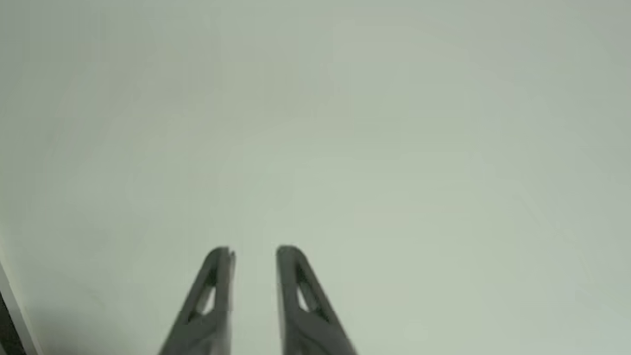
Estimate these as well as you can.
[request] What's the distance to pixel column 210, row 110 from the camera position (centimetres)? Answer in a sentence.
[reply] Pixel column 210, row 110 has a depth from the camera of 55 cm.
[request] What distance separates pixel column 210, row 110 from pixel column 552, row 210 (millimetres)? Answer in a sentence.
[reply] Taking depth into account, pixel column 210, row 110 and pixel column 552, row 210 are 507 mm apart.
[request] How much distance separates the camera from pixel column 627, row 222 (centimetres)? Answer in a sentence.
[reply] Looking through the camera, pixel column 627, row 222 is about 68 cm away.
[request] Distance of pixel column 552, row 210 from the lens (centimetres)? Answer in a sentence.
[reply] Along the camera's viewing axis, pixel column 552, row 210 is 66 cm out.
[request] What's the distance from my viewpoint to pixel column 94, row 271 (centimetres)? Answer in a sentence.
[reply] From the viewpoint of this photo, pixel column 94, row 271 is 64 cm away.
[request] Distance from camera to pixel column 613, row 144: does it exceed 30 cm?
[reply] yes
